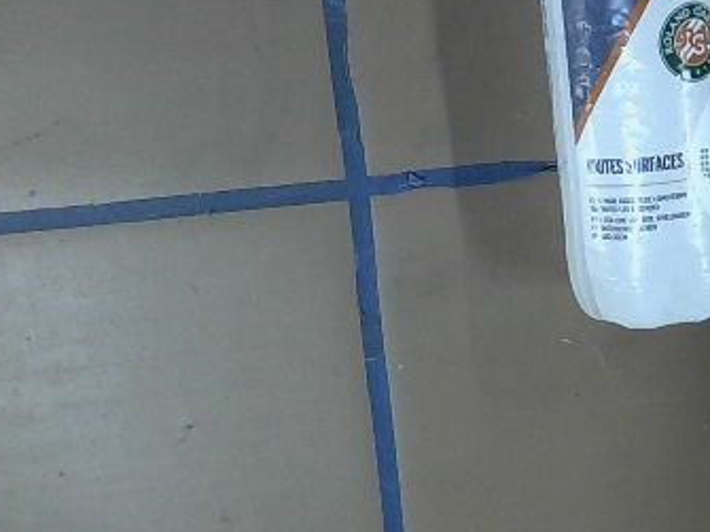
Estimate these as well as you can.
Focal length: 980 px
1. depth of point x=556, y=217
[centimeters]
46.0 cm
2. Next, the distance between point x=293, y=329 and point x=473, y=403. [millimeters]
96 mm
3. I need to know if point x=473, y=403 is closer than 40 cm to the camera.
no
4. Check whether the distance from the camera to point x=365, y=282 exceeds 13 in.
yes
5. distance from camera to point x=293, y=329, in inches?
18.8 in
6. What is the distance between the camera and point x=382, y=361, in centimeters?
48.1 cm
